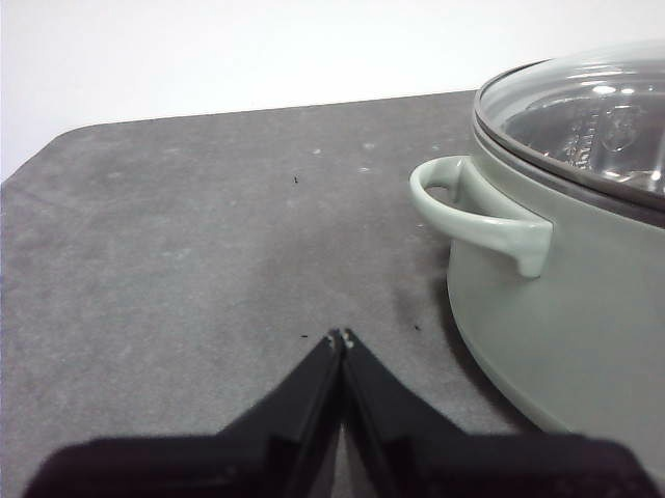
[request] Estimate the distance from the camera to the surface at (358, 325).
[reply] Roughly 31.7 centimeters.
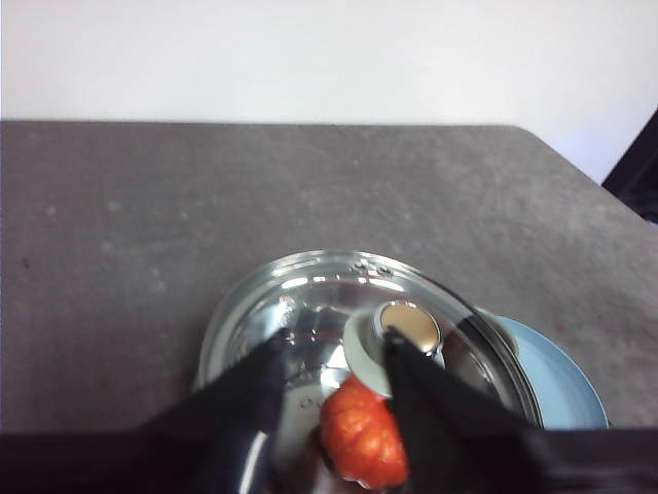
[request] Estimate the distance from the camera to the surface at (555, 178).
[reply] Roughly 100.6 centimeters.
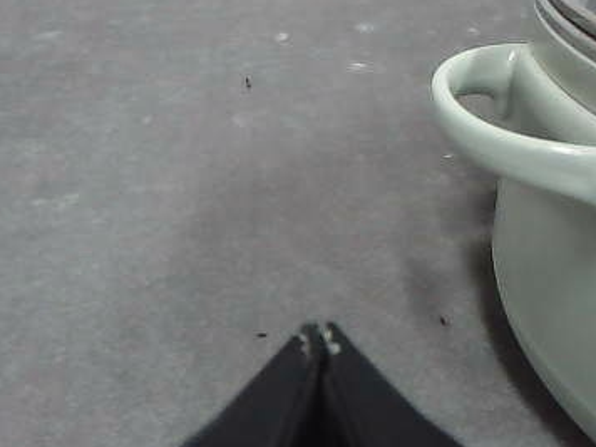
[request] Estimate the distance from the camera to the surface at (193, 206).
[reply] Roughly 39.6 centimeters.
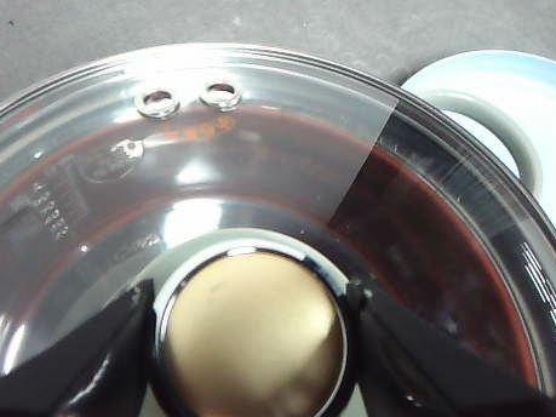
[request] Estimate the distance from the camera to the surface at (177, 286).
[reply] Roughly 11.9 centimeters.
